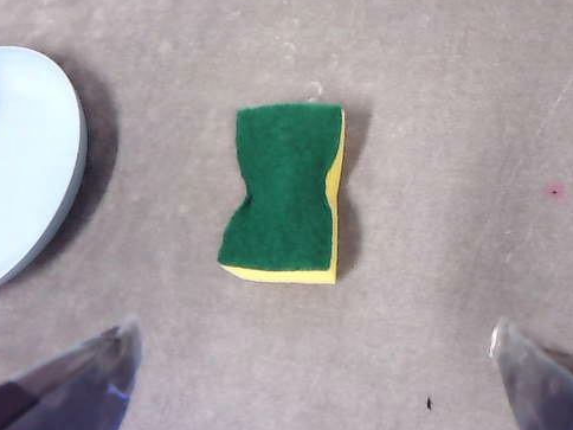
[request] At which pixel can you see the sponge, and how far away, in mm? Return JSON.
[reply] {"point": [284, 193], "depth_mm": 303}
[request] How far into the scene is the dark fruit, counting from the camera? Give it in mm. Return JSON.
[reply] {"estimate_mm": null}
